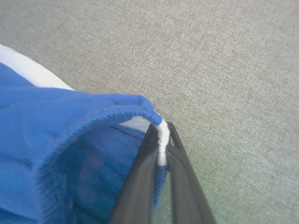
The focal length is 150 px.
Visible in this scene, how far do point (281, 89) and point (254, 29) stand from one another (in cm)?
5.6

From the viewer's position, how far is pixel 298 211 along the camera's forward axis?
0.301ft

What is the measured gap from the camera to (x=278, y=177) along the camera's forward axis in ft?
0.319

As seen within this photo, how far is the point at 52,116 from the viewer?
0.095 metres

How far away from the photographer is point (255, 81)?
0.370 feet

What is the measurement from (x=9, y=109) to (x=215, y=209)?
0.147 metres

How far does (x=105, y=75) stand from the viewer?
12.0 centimetres

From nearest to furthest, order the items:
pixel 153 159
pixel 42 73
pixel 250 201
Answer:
pixel 153 159, pixel 250 201, pixel 42 73

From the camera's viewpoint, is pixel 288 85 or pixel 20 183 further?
pixel 288 85

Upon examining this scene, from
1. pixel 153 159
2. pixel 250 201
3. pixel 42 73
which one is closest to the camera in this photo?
pixel 153 159

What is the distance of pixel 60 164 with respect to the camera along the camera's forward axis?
9.8 cm

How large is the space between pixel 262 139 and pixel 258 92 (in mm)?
35

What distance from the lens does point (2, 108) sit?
0.101 m

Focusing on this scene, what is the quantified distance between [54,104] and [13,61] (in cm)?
6.4

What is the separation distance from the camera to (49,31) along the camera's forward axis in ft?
0.436

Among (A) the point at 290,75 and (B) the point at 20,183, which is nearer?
(B) the point at 20,183

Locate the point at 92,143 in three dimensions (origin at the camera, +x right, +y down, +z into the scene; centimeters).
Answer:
(-3.7, 2.1, 10.2)

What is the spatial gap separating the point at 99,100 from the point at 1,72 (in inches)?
3.32

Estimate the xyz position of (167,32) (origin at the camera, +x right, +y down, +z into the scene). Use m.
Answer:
(0.015, -0.067, 0.126)

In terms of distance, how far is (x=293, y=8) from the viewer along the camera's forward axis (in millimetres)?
132

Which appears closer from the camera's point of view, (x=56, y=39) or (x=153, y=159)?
(x=153, y=159)

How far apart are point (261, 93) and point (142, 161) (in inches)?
4.05

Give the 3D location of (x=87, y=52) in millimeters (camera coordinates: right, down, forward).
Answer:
(-50, -48, 126)
